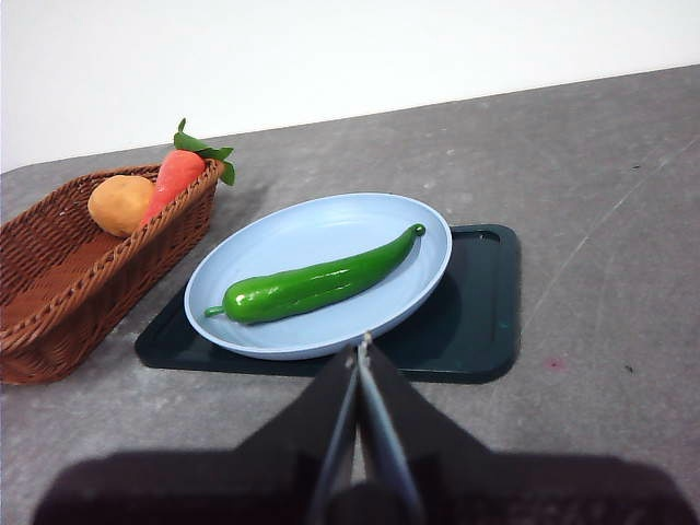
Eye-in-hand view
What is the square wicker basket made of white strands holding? The basket is brown rather than white, and it holds a carrot and a round tan item that looks like a potato.
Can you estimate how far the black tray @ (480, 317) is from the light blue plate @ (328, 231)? About 172 millimetres.
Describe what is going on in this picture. A glossy green pepper lies on a pale blue plate that rests on a dark tray on a grey surface. To the left, a brown woven basket holds a carrot and a rounded tan item, and a dark gripper reaches in from the bottom of the view.
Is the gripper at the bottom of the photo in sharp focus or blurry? Mostly blurry
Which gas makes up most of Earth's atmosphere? Nitrogen
